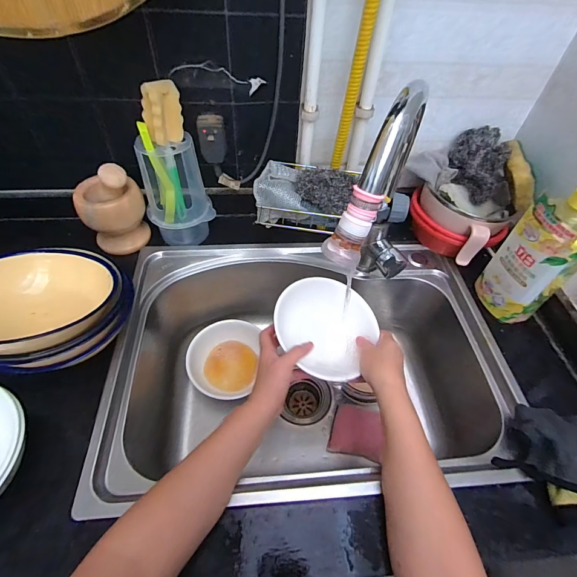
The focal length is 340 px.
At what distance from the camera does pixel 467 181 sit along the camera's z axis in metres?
0.620

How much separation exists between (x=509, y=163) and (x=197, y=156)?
52.5cm

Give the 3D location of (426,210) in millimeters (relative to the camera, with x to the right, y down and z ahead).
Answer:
(255, -143, 630)

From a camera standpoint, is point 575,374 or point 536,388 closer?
point 575,374

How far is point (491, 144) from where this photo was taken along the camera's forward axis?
58.1 centimetres

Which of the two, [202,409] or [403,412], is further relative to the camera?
[202,409]

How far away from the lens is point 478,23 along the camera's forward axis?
1.633ft

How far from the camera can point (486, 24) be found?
49.9 centimetres

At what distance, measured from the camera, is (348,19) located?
47.9cm

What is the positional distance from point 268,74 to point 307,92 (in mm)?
65

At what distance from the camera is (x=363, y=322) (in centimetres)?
54.0

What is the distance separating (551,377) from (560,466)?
0.181 metres

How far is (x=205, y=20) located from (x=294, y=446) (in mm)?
683

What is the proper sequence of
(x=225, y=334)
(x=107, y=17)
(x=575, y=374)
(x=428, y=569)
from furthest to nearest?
1. (x=225, y=334)
2. (x=575, y=374)
3. (x=107, y=17)
4. (x=428, y=569)

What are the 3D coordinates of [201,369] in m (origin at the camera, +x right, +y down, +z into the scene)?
(-0.168, 0.156, 0.657)

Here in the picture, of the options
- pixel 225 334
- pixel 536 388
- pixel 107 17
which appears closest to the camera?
pixel 107 17

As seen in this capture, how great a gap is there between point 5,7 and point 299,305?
478 millimetres

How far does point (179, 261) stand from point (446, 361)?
0.514 m

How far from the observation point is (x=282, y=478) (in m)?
0.426

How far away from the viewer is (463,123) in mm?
610

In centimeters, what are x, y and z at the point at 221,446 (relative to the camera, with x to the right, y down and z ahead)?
(-7.4, 17.2, 37.2)

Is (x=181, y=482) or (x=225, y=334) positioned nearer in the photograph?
(x=181, y=482)

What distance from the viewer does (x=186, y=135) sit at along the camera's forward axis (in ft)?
1.768
